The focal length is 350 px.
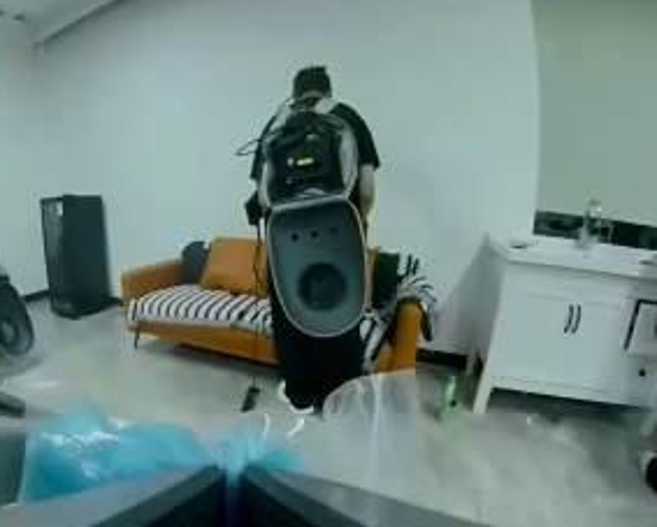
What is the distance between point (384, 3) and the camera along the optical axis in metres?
1.756

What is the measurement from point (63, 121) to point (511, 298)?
3519mm

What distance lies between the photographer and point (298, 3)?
186.0cm

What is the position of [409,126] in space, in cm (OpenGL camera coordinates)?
(44.4, 71.8, -185.8)

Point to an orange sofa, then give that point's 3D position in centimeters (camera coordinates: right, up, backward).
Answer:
(182,298), at (-80.9, -18.9, -182.5)

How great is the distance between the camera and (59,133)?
2.487 metres

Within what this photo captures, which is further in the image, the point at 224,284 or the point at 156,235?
the point at 156,235

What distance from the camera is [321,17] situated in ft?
6.070

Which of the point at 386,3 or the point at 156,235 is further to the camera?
the point at 156,235

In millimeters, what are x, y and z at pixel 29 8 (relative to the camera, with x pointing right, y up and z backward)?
(-2388, 2364, -1985)

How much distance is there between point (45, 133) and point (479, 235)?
3625mm

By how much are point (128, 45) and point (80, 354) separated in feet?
7.625

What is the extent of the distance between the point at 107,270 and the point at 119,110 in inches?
53.32

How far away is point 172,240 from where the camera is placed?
7.821 feet

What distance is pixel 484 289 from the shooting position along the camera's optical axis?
1.843 meters

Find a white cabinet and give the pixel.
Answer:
(569, 328)

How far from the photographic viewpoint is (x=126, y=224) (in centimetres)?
247.2

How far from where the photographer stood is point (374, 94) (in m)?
1.871

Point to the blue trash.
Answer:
[119, 458]

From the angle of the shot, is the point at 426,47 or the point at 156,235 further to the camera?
the point at 156,235
